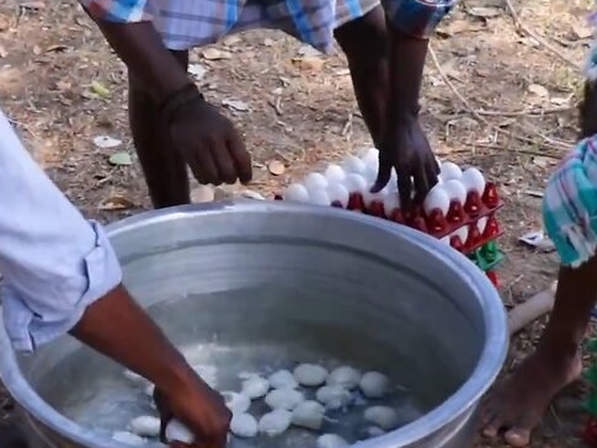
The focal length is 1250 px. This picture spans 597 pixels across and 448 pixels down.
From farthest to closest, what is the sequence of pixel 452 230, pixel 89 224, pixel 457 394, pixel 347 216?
pixel 452 230
pixel 347 216
pixel 457 394
pixel 89 224

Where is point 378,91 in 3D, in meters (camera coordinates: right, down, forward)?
(0.19, -0.32, 3.04)

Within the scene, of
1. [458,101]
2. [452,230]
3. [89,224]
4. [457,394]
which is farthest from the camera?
[458,101]

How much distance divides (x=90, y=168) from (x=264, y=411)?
1.51 meters

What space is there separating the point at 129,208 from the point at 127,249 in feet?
4.04

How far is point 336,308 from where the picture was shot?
236 centimetres

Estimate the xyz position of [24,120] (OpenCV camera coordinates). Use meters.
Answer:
(-0.86, -0.33, 3.86)

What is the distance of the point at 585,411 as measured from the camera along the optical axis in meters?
2.71

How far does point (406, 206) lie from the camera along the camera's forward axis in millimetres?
2672

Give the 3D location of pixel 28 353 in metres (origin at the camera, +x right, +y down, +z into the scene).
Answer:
(-0.44, 0.21, 2.01)

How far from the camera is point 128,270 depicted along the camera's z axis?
7.31ft

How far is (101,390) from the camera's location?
7.53 ft

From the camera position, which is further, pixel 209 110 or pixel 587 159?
pixel 209 110

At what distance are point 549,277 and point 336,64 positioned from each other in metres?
1.32

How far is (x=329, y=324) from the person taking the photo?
7.83 feet

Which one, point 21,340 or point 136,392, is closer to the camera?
point 21,340

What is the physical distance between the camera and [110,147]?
3.71 m

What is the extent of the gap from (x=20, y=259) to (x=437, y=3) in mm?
1571

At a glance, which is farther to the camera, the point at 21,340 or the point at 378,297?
the point at 378,297

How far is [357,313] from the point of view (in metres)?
2.33

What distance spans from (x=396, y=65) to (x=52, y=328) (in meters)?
1.49

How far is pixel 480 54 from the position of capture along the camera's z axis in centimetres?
424

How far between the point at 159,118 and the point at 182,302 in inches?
18.6
